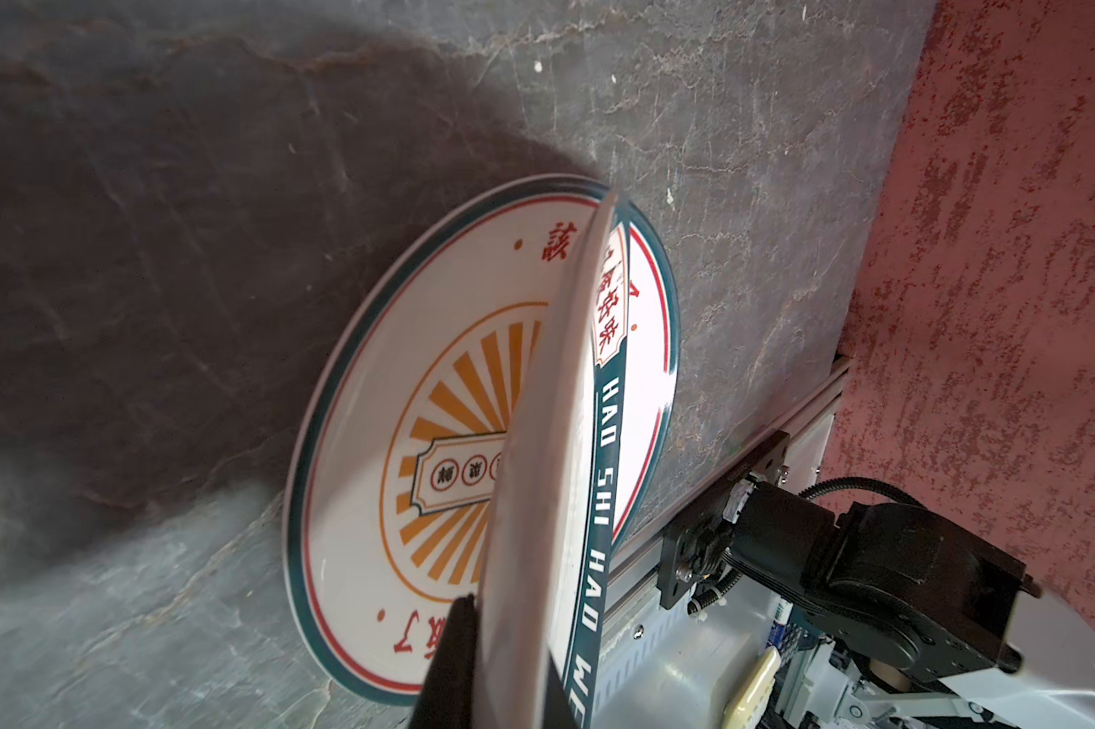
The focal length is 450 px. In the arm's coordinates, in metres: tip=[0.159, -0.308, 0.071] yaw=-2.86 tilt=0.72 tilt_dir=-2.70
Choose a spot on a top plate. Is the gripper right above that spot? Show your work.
Top plate: at (413, 404)
Where the gripper would land: (370, 489)
Gap right in the picture ≈ 0.017 m
Gap up in the picture ≈ 0.021 m
Picture right, in the arm's axes = (cos(yaw), sin(yaw)) = (cos(-2.86), sin(-2.86)) = (-0.961, -0.278)
Picture up, in the arm's axes = (-sin(yaw), cos(yaw)) = (0.278, -0.961)
Move = gap right × picture right + gap up × picture up = 0.017 × (-0.961, -0.278) + 0.021 × (0.278, -0.961) = (-0.010, -0.025) m
Goal = tip + move = (0.159, -0.308) + (-0.010, -0.025) = (0.149, -0.333) m
Length of the move = √((-0.010)² + (-0.025)²) = 0.027 m
Lined up (within 0.02 m)? 0.027 ≥ 0.02, so no
